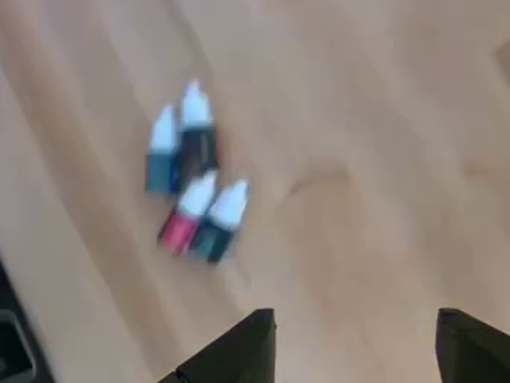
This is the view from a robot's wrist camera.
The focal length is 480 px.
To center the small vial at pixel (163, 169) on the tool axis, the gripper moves 10 cm to the left and 1 cm up.
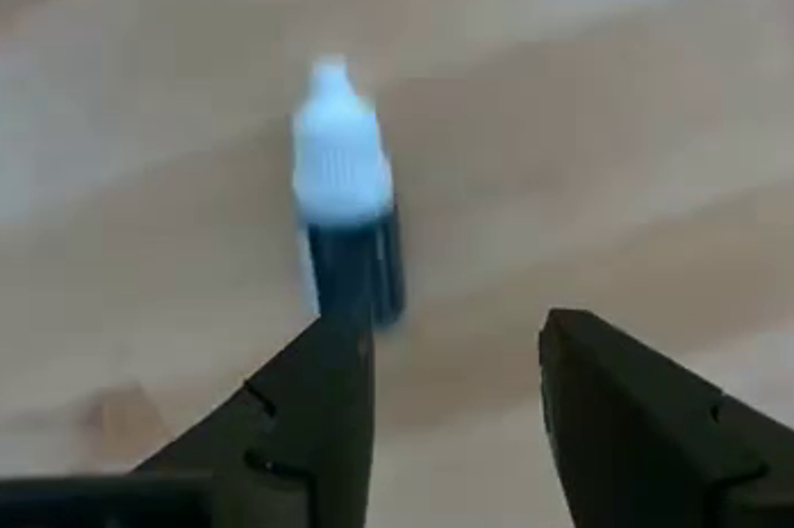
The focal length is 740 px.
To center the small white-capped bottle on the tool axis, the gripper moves 2 cm to the left and 2 cm up.
